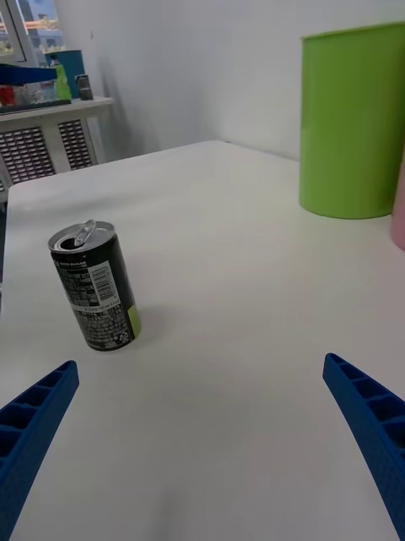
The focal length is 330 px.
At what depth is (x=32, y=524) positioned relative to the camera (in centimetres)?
18.2

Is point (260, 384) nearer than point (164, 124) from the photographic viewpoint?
Yes

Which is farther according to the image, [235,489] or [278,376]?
[278,376]

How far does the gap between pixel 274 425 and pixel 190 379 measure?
0.072 metres

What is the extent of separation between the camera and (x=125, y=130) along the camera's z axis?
190.4 cm

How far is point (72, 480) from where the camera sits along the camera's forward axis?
200 millimetres

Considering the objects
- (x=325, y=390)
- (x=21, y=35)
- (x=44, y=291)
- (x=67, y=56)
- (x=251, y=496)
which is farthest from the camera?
(x=21, y=35)

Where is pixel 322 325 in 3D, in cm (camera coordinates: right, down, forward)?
(10.9, 4.6, 29.2)

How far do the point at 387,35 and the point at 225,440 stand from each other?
413 mm

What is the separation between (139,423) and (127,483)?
0.132ft

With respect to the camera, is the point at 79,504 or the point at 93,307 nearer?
the point at 79,504

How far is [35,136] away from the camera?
2686 mm

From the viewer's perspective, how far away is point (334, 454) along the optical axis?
19.7 centimetres

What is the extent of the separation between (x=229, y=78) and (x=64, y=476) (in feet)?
3.007

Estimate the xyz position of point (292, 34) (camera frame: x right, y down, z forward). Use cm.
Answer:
(17.7, -45.4, 62.3)

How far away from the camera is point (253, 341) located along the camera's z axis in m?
0.284

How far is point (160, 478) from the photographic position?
19.6 centimetres

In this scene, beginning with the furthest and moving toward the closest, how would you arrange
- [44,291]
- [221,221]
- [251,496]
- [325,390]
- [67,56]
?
[67,56] > [221,221] > [44,291] > [325,390] > [251,496]

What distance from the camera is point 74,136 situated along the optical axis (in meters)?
2.954

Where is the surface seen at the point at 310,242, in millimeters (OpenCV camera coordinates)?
(142, -39, 421)

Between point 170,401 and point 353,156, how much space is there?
0.364 meters

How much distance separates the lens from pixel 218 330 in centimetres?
30.1

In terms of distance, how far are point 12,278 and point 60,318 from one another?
13.4 centimetres
